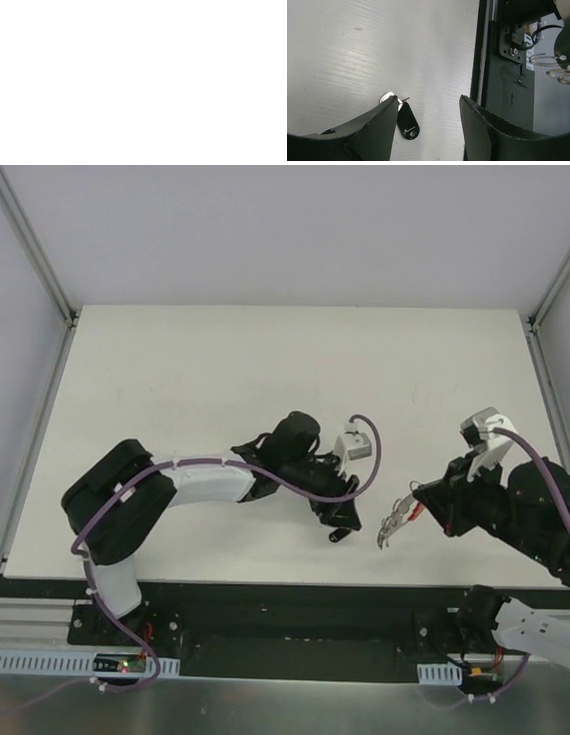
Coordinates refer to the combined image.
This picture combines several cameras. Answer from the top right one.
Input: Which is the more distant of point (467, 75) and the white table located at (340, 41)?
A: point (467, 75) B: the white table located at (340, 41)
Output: A
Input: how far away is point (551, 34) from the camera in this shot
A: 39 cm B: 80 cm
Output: A
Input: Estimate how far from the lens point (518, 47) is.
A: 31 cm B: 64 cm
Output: A
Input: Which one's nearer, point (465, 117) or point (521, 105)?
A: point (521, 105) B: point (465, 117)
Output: B
